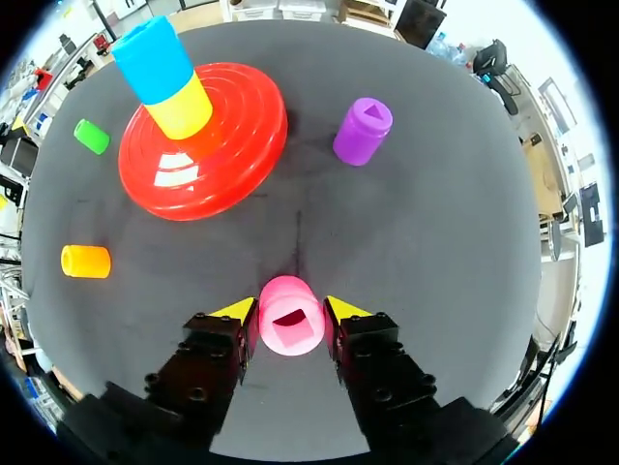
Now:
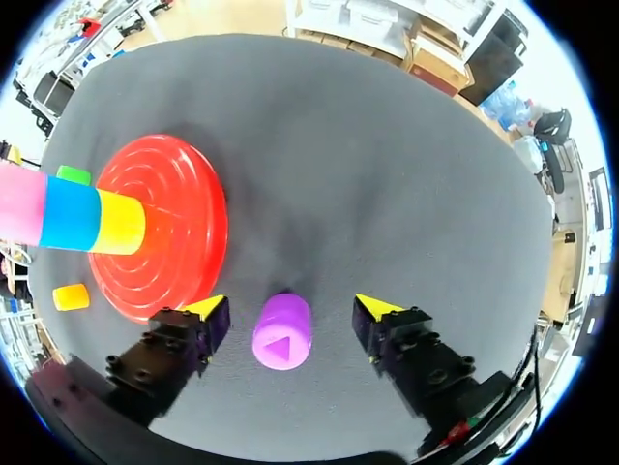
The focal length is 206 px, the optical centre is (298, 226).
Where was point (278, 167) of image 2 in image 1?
[306, 71]
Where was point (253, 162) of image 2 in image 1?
[288, 71]
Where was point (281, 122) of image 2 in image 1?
[296, 53]
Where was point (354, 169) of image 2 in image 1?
[352, 68]
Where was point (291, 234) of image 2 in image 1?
[332, 99]
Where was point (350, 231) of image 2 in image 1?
[366, 94]
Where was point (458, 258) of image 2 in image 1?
[440, 111]
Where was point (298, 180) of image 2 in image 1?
[322, 75]
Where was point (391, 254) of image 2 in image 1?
[397, 105]
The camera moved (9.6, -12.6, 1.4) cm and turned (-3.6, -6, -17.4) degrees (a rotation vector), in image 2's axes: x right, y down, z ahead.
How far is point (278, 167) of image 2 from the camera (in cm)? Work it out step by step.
In image 1: (306, 71)
Lens distortion: too large to triangulate
Depth ≈ 15.2 cm
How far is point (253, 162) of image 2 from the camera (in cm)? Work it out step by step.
In image 1: (288, 71)
Lens distortion: too large to triangulate
Depth ≈ 15.2 cm
